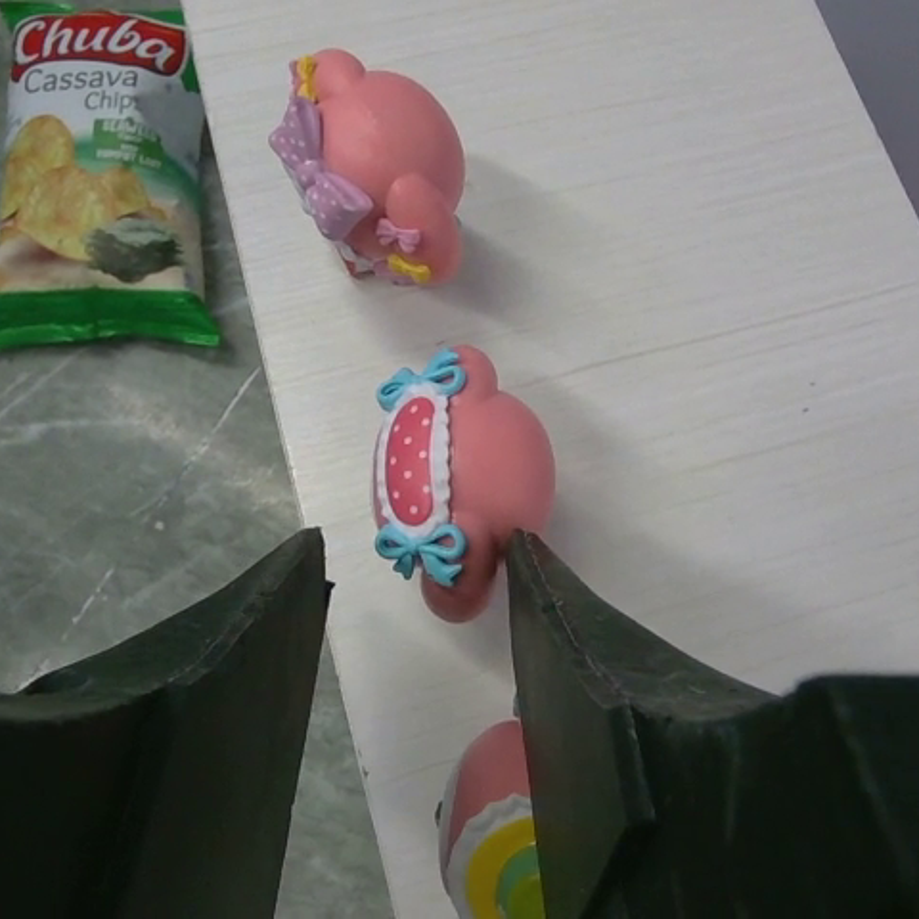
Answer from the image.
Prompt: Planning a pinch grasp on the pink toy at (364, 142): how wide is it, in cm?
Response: approx. 4.1 centimeters

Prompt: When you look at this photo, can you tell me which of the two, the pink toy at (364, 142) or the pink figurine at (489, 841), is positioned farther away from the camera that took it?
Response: the pink toy

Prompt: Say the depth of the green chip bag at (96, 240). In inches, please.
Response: approx. 20.2 inches

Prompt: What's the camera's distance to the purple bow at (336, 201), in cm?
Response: approx. 15.9 centimeters

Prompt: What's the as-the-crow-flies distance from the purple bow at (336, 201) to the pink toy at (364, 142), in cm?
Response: approx. 1.5 centimeters

